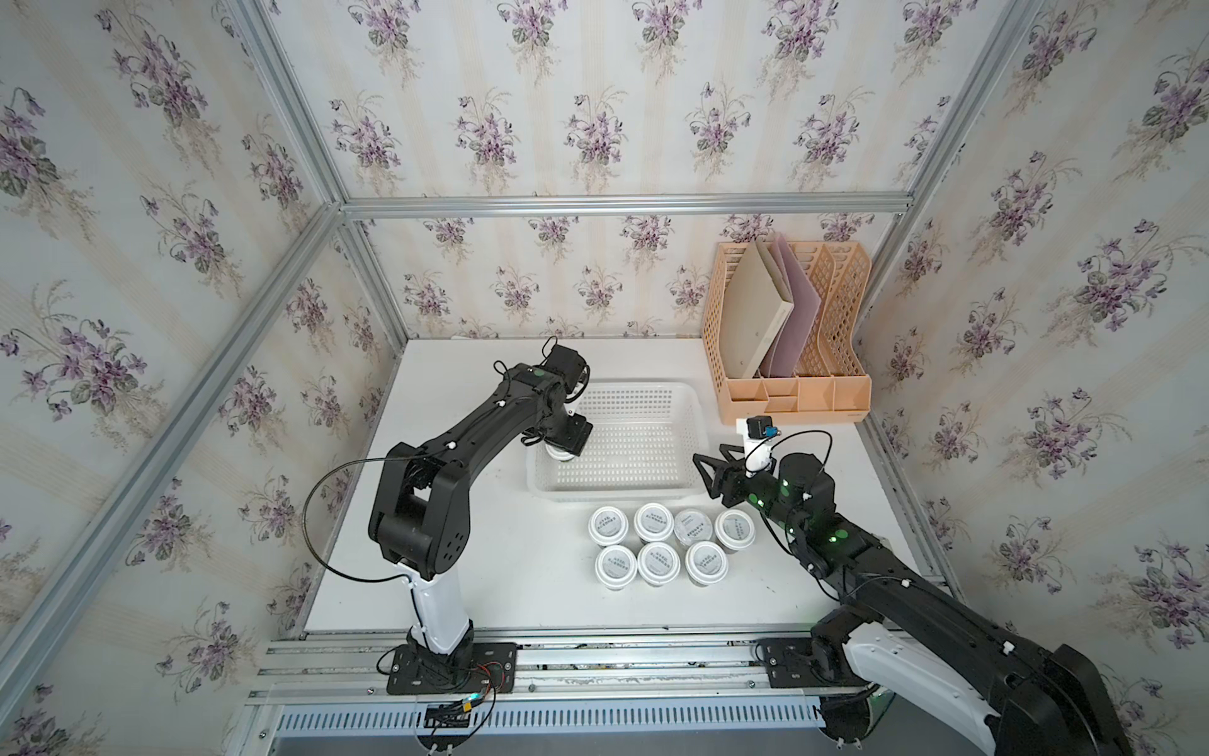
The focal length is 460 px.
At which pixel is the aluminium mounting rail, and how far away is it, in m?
(860, 672), 0.622 m
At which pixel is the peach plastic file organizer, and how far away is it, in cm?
(779, 319), 90.1 cm
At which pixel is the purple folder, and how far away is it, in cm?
(781, 361), 106.5 cm
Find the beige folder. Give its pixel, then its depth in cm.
(754, 295), 101.3 cm
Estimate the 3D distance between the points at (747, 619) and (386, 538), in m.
0.621
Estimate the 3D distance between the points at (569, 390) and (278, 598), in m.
0.622
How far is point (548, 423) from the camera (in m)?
0.742
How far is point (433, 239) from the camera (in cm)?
105.5
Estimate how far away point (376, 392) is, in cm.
114.3
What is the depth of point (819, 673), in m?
0.723
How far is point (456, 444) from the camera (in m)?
0.524
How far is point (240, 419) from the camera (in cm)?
72.5
